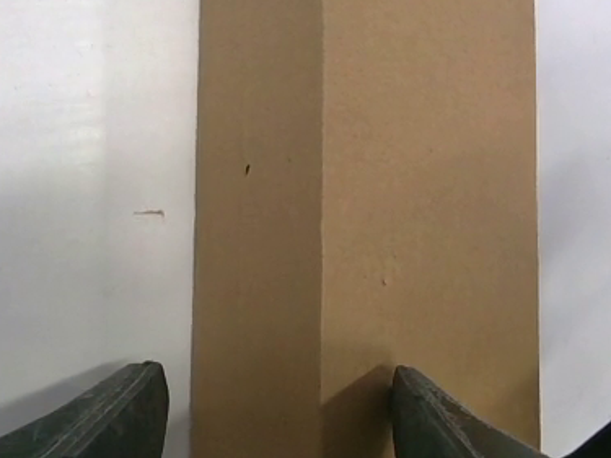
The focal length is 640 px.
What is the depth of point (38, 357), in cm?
14.8
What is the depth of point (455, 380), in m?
0.17
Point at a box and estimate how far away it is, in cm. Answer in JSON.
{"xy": [362, 233], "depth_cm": 14.4}
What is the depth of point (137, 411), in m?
0.12
